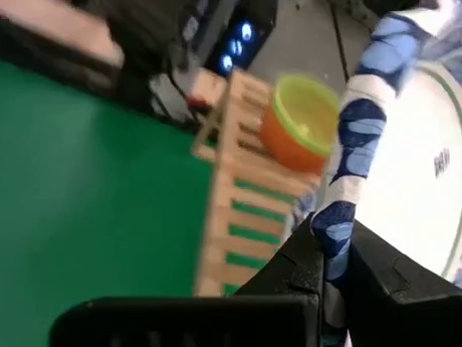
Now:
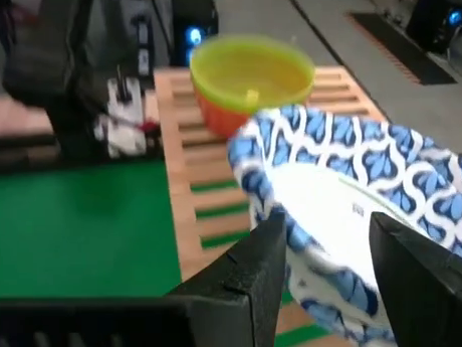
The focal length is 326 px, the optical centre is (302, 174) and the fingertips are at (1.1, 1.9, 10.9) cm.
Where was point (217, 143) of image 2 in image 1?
[262, 154]
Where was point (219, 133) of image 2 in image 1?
[266, 145]
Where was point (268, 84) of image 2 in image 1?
[317, 127]
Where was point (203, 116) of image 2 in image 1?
[261, 127]
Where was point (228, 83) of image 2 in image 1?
[293, 113]
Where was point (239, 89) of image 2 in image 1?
[298, 120]
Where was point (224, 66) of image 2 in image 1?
[297, 99]
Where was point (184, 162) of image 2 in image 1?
[234, 157]
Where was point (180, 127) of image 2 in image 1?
[240, 127]
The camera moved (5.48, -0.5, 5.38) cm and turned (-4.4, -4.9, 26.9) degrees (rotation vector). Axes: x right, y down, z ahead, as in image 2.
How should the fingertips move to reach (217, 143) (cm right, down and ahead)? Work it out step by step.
Same point in image 1: (262, 154)
Lens distortion: small
With the camera's turn undone = (262, 154) rotated by (4.4, 4.9, -26.9) degrees = (278, 144)
Parallax in x = 278 - 217 = 61 px
Pixels from centre = 278 - 302 = -24 px
Depth = (focal length * move right - pixels from centre * move ahead) / parallax = (326 * 5.48 - (-24) * 5.38) / 61 = (1786.48 - (-129.12)) / 61 = 1915.6 / 61 = 31.4 cm
Right of the camera = (x - centre x) * depth / focal length = (217 - 302) * 31.4 / 326 = -8.2 cm
Down from the camera = (y - centre y) * depth / focal length = (143 - 174) * 31.4 / 326 = -3.0 cm
Offset = (right, down, depth) - fingertips = (-8.2, -3.0, 31.4) - (1.1, 1.9, 10.9) = (-9.3, -4.9, 20.5) cm
Between the fingers? no
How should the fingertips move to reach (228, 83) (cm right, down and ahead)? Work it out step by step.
Same point in image 1: (293, 113)
Lens distortion: small
With the camera's turn undone = (293, 113) rotated by (4.4, 4.9, -26.9) degrees = (287, 92)
Parallax in x = 287 - 228 = 59 px
Pixels from centre = 287 - 302 = -15 px
Depth = (focal length * move right - pixels from centre * move ahead) / parallax = (326 * 5.48 - (-15) * 5.38) / 59 = (1786.48 - (-80.7)) / 59 = 1867.18 / 59 = 31.6 cm
Right of the camera = (x - centre x) * depth / focal length = (228 - 302) * 31.6 / 326 = -7.2 cm
Down from the camera = (y - centre y) * depth / focal length = (83 - 174) * 31.6 / 326 = -8.8 cm
Offset = (right, down, depth) - fingertips = (-7.2, -8.8, 31.6) - (1.1, 1.9, 10.9) = (-8.3, -10.7, 20.7) cm
Between the fingers? no
